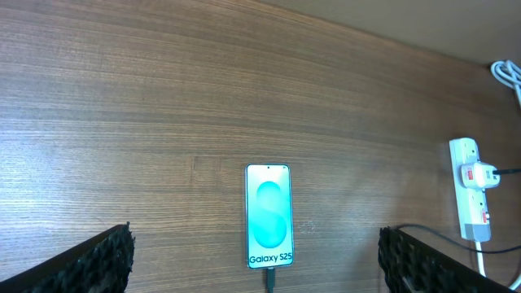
**In gripper-forward terms, how far away is the phone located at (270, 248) from the tips?**
The phone is 202 millimetres ahead.

**Relative to the claw's center line in the wrist camera, how far up or down is the phone?**
The phone is 221 millimetres down.

**Relative to the TCP, is the phone off to the right? Return a boolean.**
True

